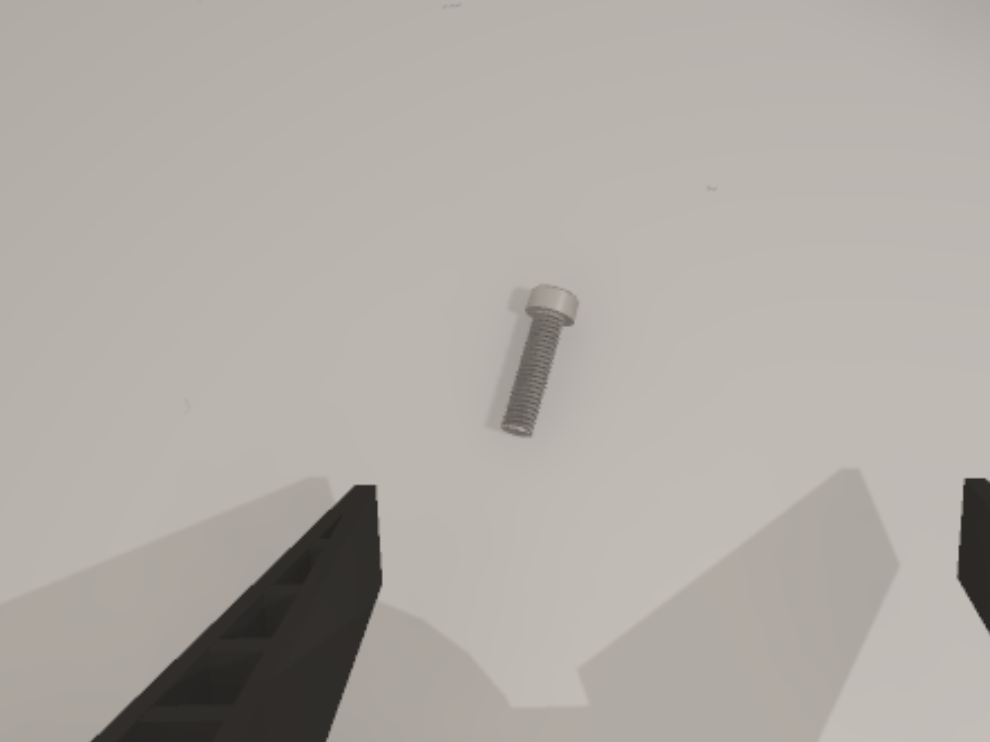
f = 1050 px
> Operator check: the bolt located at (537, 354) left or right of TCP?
left
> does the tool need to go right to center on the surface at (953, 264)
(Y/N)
Y
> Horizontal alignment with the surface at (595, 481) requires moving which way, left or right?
left
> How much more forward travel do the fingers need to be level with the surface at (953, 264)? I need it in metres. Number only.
0.05
